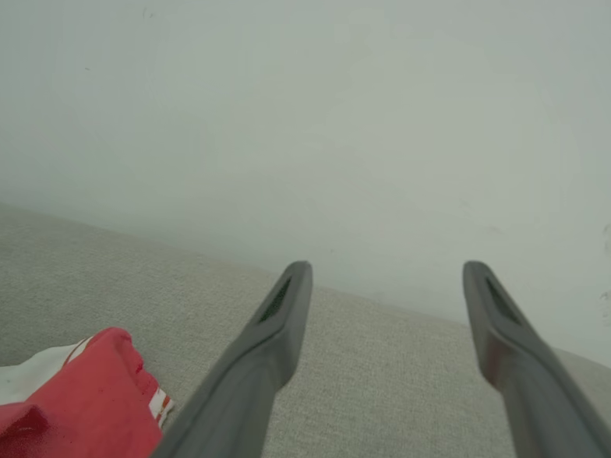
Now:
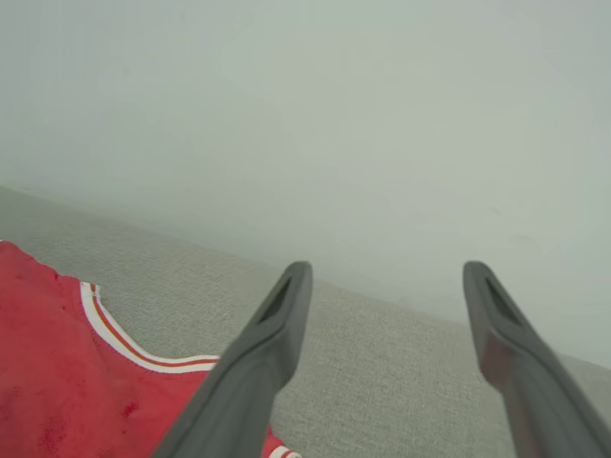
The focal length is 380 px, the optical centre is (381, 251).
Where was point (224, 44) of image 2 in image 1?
[186, 40]
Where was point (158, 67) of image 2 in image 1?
[119, 64]
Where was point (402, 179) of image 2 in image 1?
[371, 174]
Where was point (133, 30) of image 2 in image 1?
[92, 27]
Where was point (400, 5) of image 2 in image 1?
[363, 0]
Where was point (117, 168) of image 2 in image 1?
[80, 169]
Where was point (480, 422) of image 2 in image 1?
[445, 410]
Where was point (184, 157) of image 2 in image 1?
[149, 156]
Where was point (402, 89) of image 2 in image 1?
[368, 84]
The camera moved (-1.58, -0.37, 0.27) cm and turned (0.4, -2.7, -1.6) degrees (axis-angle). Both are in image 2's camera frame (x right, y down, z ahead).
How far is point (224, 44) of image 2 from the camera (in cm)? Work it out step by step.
Same point in image 1: (186, 40)
Lens distortion: small
With the camera's turn undone = (186, 40) rotated by (-0.4, 2.7, 1.6) degrees = (215, 43)
Disparity in x = 215 − 224 = -9 px, too small to triangulate
Depth ≈ 53.0 cm
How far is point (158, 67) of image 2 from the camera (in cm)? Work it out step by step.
Same point in image 1: (119, 64)
Lens distortion: too large to triangulate
Depth ≈ 56.0 cm
